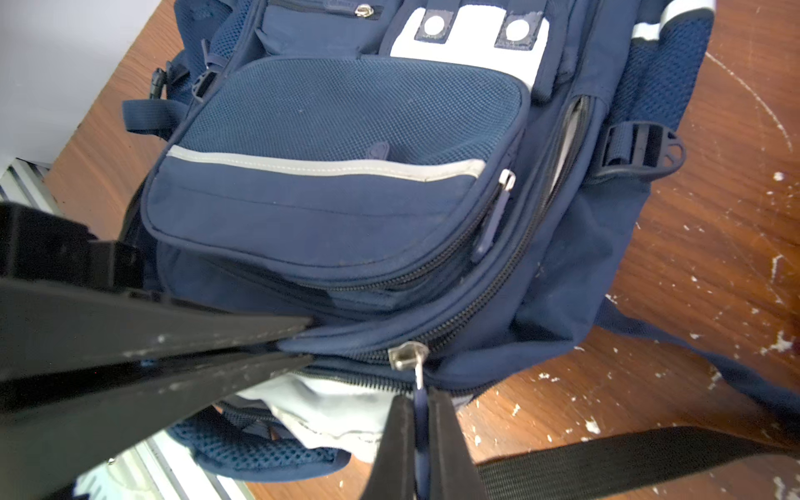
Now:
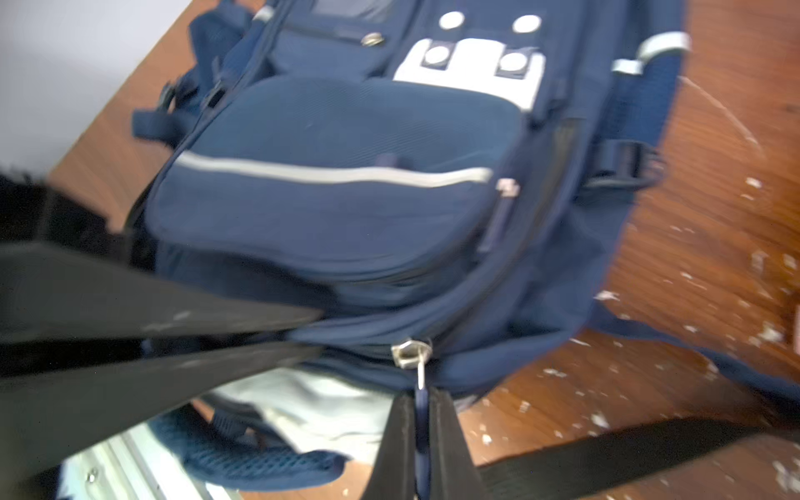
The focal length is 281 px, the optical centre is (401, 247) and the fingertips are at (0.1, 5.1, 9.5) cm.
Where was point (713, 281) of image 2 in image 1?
[724, 286]
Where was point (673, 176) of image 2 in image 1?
[688, 170]
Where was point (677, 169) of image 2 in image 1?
[694, 162]
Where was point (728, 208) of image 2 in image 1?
[748, 205]
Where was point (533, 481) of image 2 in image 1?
[523, 484]
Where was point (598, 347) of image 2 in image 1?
[595, 353]
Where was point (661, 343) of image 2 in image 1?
[662, 350]
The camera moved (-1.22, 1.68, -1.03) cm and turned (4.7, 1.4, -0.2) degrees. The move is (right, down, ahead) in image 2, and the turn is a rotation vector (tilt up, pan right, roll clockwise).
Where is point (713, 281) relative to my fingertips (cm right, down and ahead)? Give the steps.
Same point in image 1: (724, 286)
Lens distortion: small
Corrected for the turn = (724, 286) rotated by (-4.7, -1.4, 0.2) degrees = (713, 310)
Shift in y = 310 - 281 = 29 px
Pixels from centre = 310 - 247 = 63 px
Depth = (focal length * move down - pixels from centre * move ahead) / shift = (281 * 1.68 - 63 * (-1.03)) / 29 = (472.08 - (-64.89)) / 29 = 536.97 / 29 = 18.5 cm
Right of the camera ≈ 20.7 cm
Down from the camera ≈ 2.1 cm
From the fingertips = (right, down, depth) - fingertips = (20.7, 2.1, 18.5) - (0.1, 5.1, 9.5) = (20.6, -3.0, 9.0) cm
Between the fingers? no
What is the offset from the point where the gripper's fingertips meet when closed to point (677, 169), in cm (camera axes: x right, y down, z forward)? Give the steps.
Same point in image 1: (694, 162)
Lens distortion: small
Corrected for the turn = (694, 162) rotated by (-4.7, -1.4, 0.2) degrees = (675, 189)
Shift in y = 189 - 169 = 20 px
Pixels from centre = 189 - 247 = -58 px
Depth = (focal length * move down - pixels from centre * move ahead) / shift = (281 * 1.68 - (-58) * (-1.03)) / 20 = (472.08 - 59.74) / 20 = 412.34 / 20 = 20.6 cm
Right of the camera ≈ 20.4 cm
Down from the camera ≈ -5.3 cm
From the fingertips = (right, down, depth) - fingertips = (20.4, -5.3, 20.6) - (0.1, 5.1, 9.5) = (20.3, -10.4, 11.1) cm
Between the fingers? no
